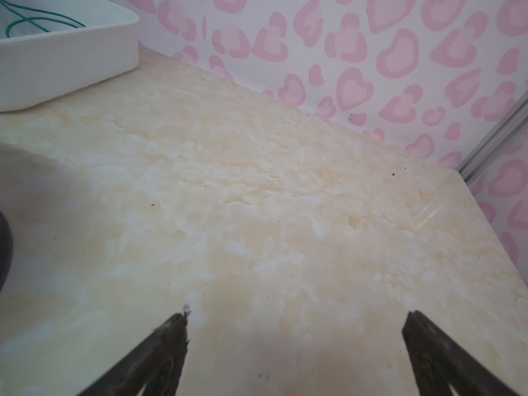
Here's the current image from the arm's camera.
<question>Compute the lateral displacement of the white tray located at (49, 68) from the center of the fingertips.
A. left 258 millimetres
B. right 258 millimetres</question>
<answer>A</answer>
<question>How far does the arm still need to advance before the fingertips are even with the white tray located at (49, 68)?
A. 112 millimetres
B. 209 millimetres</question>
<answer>B</answer>
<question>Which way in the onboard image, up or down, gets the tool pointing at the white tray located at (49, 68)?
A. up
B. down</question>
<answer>A</answer>
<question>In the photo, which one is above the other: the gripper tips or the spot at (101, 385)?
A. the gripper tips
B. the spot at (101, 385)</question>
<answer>A</answer>
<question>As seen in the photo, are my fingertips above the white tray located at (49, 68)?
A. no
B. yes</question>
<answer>A</answer>
